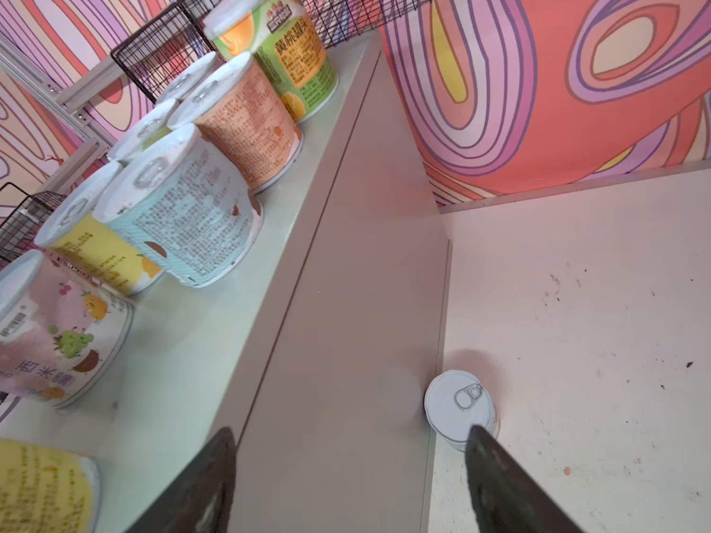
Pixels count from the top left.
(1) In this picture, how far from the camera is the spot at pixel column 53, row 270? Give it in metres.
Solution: 0.186 m
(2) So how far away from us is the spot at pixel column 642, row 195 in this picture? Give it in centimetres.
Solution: 47.5 cm
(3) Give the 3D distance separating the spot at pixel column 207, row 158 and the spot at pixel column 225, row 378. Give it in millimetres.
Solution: 113 mm
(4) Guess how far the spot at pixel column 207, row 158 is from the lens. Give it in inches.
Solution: 7.0 in
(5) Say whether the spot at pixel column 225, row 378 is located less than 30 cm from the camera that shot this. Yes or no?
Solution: yes
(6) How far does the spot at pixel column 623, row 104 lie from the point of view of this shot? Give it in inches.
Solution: 17.9 in
